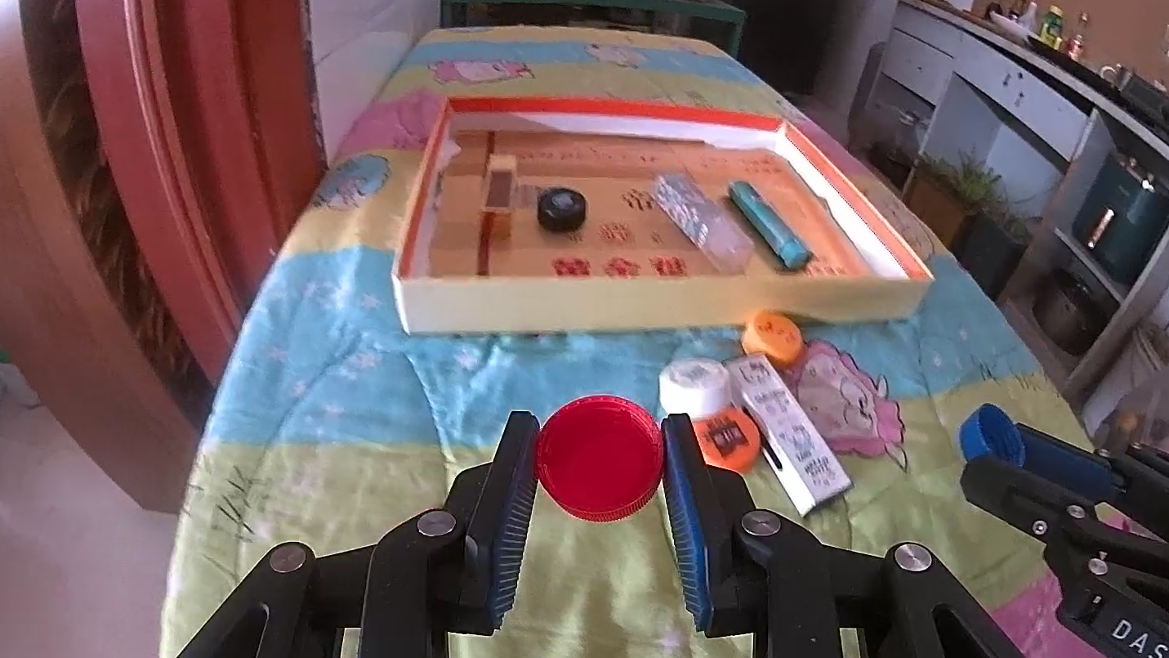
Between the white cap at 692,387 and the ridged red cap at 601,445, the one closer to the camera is the ridged red cap.
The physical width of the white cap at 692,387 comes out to 2.9 centimeters.
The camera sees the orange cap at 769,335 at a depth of 23.7 centimeters.
